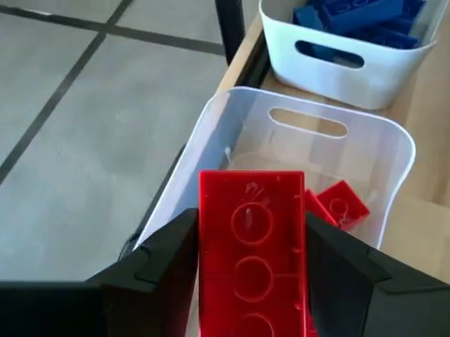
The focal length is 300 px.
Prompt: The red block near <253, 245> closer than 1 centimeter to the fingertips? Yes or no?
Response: No.

